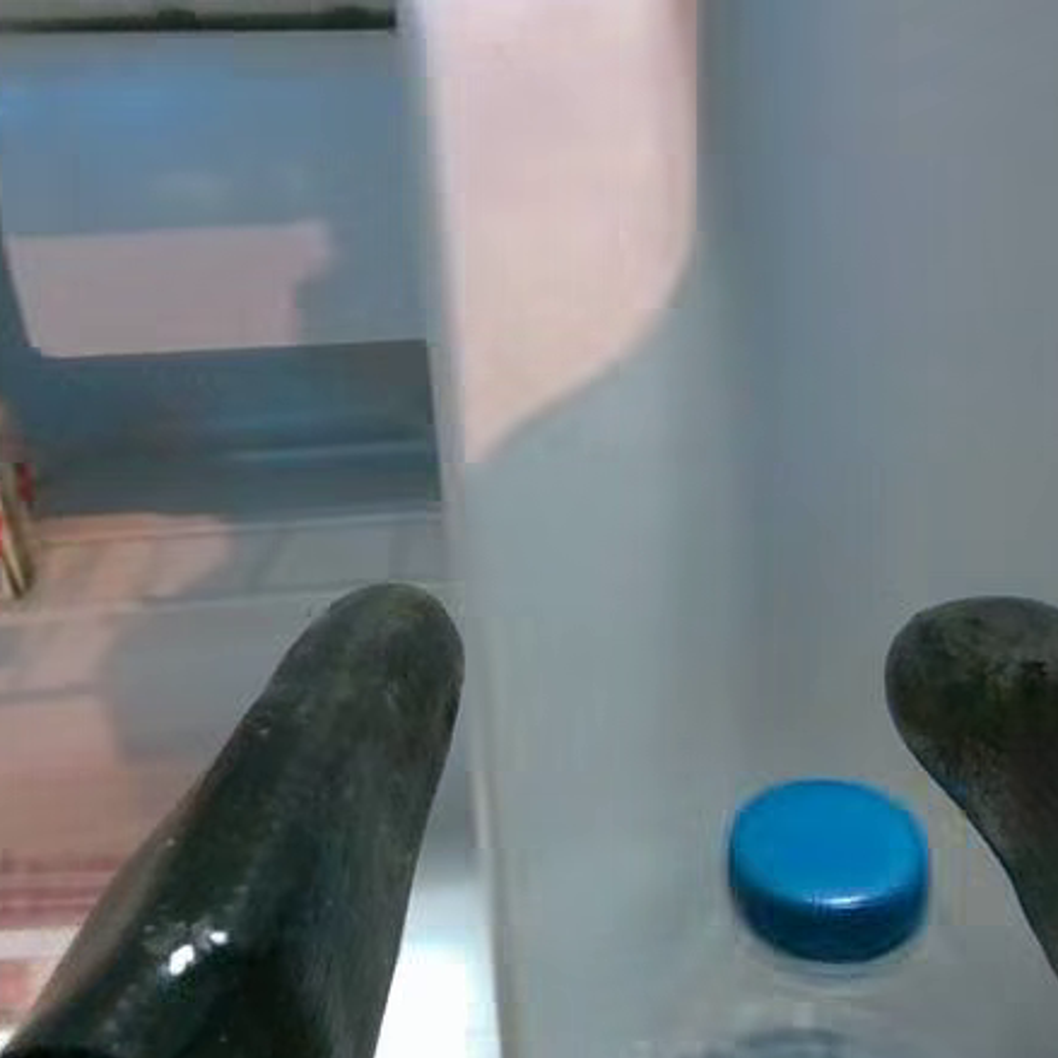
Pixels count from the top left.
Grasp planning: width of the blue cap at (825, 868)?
~2.6 cm

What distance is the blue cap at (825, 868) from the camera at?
~12.6 cm

